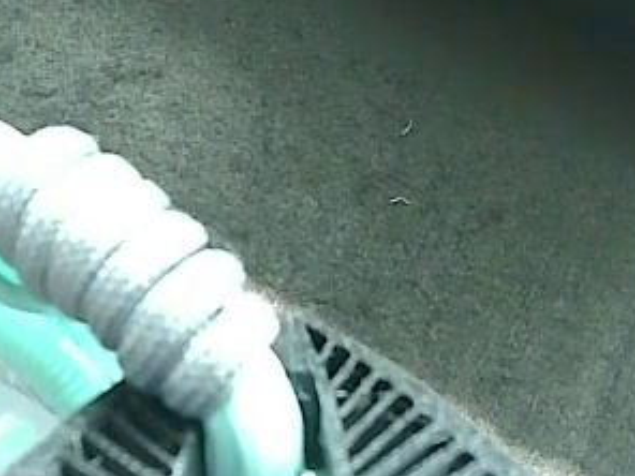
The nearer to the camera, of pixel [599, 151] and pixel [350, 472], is pixel [350, 472].
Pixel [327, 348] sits 119mm from the camera.
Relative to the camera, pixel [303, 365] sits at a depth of 118mm.
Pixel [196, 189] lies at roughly 362mm from the camera.
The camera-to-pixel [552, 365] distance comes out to 369mm.
